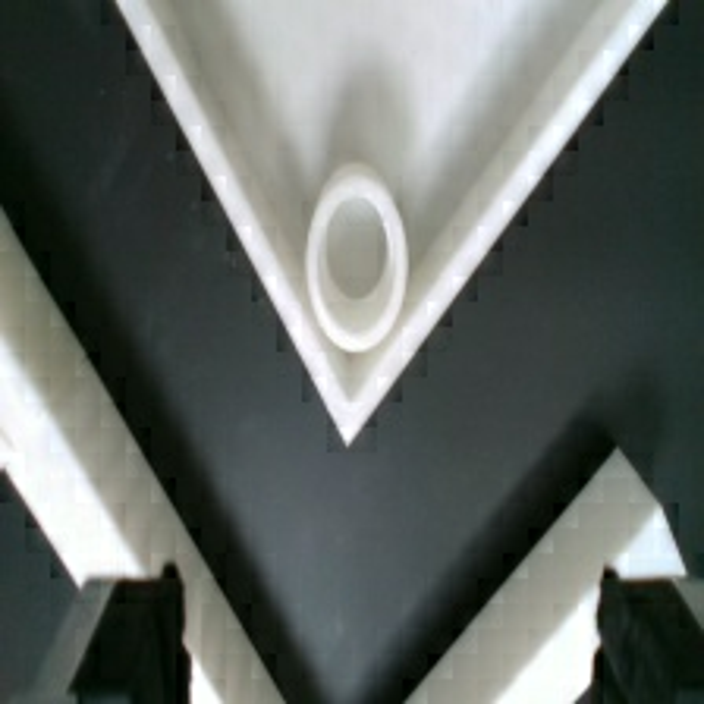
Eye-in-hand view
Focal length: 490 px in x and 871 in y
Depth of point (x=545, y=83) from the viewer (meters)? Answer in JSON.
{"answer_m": 0.174}
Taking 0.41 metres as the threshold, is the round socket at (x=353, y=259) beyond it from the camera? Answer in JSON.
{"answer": false}
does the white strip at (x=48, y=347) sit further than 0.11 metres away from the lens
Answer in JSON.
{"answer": true}
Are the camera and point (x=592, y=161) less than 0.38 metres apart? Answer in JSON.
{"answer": true}
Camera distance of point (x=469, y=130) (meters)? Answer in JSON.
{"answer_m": 0.176}
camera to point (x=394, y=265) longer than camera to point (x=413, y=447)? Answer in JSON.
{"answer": false}
